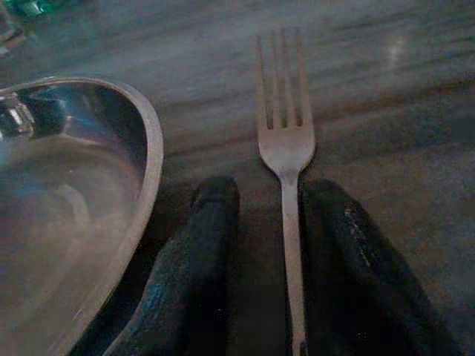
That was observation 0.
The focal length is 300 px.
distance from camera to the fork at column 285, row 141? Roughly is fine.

124 millimeters

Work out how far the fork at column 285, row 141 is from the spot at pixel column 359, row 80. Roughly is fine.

48 millimeters

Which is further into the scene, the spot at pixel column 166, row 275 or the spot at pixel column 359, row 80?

the spot at pixel column 359, row 80

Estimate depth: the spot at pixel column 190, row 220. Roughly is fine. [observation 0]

73 millimeters

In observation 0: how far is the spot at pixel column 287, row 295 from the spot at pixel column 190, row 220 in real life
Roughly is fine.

36 millimeters

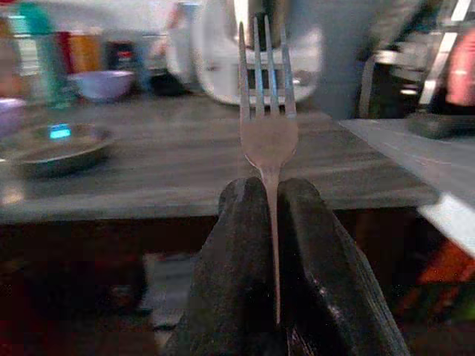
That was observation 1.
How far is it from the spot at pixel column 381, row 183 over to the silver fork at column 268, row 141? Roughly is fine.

256 millimeters

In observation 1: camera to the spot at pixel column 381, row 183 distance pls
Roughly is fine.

321 millimeters

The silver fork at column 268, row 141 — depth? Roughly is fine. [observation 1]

112 millimeters

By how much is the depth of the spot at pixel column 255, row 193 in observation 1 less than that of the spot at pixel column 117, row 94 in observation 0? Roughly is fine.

46 millimeters

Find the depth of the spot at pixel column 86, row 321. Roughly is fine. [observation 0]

65 millimeters

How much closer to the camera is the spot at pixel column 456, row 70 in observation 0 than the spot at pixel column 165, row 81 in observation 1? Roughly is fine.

660 millimeters

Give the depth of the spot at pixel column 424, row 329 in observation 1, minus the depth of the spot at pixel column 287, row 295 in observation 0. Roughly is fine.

836 millimeters

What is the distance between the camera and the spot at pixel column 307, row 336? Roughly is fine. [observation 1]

61 millimeters

